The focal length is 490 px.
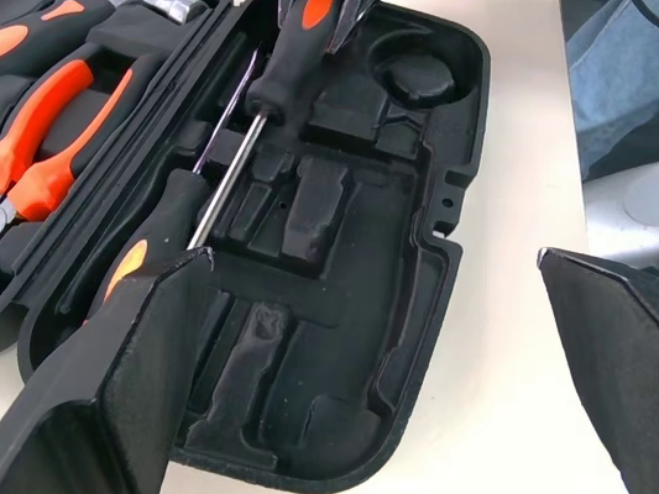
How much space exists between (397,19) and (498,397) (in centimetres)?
20.3

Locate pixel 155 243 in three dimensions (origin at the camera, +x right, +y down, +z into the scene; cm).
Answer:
(-6.8, -0.1, 19.3)

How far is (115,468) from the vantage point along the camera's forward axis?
6.4 cm

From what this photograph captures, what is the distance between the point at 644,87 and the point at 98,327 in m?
0.74

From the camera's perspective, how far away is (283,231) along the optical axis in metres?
0.21

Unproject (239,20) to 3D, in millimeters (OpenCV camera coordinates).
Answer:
(-48, -120, 257)

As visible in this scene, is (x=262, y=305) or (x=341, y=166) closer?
(x=262, y=305)

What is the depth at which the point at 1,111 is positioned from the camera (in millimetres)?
228

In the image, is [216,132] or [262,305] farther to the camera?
[216,132]

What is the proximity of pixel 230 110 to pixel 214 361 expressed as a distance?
0.12 meters

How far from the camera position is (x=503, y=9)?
31.1 cm

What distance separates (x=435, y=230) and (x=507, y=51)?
0.15 m

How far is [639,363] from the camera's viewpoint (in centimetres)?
6.8

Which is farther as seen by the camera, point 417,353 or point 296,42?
point 296,42

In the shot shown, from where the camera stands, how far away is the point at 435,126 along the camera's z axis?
0.23 meters

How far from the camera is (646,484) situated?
68 mm

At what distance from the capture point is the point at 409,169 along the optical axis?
0.23m

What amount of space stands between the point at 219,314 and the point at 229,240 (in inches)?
1.31

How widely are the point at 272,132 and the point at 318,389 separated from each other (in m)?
0.12

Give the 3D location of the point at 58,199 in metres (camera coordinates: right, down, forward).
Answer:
(-0.114, -0.020, 0.206)

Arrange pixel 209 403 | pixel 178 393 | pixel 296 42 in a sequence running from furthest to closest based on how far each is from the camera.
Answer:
1. pixel 296 42
2. pixel 209 403
3. pixel 178 393

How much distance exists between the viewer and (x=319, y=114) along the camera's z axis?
0.773 ft

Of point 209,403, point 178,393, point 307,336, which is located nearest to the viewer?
point 178,393
